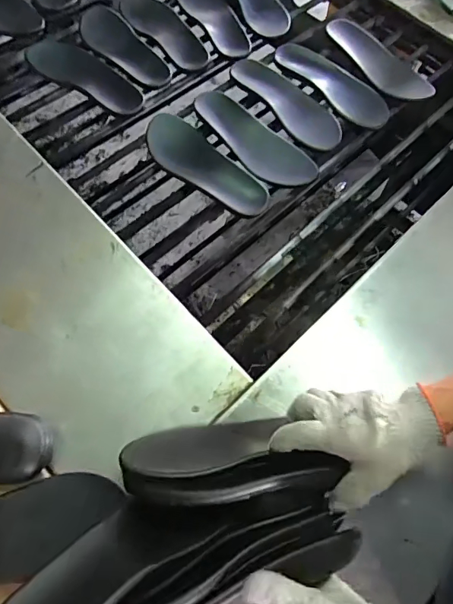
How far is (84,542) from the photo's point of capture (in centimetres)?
44.6

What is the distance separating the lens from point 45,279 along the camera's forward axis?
0.636 metres

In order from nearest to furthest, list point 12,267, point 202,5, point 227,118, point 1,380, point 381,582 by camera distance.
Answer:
1. point 381,582
2. point 1,380
3. point 12,267
4. point 227,118
5. point 202,5

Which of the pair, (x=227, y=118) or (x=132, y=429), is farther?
(x=227, y=118)

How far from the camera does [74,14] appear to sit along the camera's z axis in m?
0.859

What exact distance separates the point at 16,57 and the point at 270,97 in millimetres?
500

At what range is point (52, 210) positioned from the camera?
2.216 ft

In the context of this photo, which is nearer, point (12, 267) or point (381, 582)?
point (381, 582)

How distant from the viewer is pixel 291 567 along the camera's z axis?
16.85 inches

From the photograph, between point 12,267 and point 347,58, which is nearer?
point 12,267

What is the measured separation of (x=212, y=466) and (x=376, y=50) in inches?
31.13

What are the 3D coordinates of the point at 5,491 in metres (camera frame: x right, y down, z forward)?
(-0.240, 0.204, 0.535)

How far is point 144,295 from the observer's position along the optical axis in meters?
0.632

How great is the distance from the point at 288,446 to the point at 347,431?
0.060 meters

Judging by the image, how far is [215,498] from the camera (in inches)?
17.13

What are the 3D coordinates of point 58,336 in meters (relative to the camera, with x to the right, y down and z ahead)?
(-0.216, 0.042, 0.604)

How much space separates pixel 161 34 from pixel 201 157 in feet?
1.012

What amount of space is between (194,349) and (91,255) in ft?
0.669

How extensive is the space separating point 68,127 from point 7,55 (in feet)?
0.538

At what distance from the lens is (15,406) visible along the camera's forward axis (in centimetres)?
56.7

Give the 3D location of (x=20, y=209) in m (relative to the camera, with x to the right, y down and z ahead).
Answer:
(-0.309, -0.144, 0.679)

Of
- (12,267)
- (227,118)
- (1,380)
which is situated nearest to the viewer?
(1,380)

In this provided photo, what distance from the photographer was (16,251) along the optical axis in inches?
25.89
